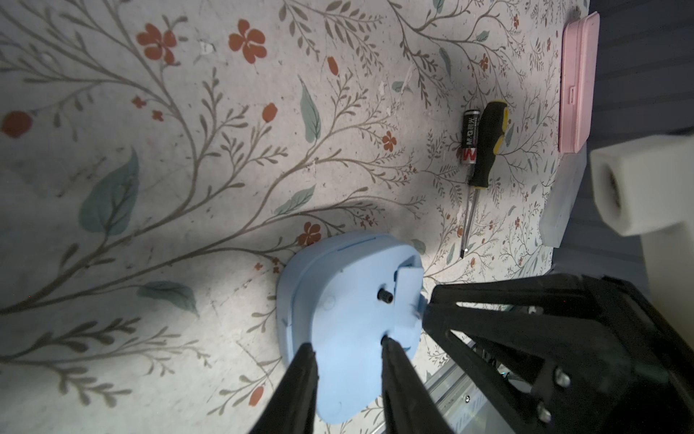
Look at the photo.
how far away is the point at (256, 214) from the camera in this shot
Use a full sentence.
=> The picture puts the point at (256, 214) at a depth of 12.3 cm.
Say the depth of the point at (279, 347). Use a full sentence.
=> From the lens, the point at (279, 347) is about 13.8 cm away.
Camera distance of the point at (158, 190)? Use a full sentence.
=> From the viewpoint of this photo, the point at (158, 190) is 9.7 cm away.
Looking at this photo, what's the depth of the black-and-yellow screwdriver at (488, 144)? Use a full sentence.
=> The black-and-yellow screwdriver at (488, 144) is at a depth of 23.6 cm.
If I'm looking through this camera, how far away is the point at (180, 79)? Use a full sentence.
=> From where the picture was taken, the point at (180, 79) is about 9.7 cm away.
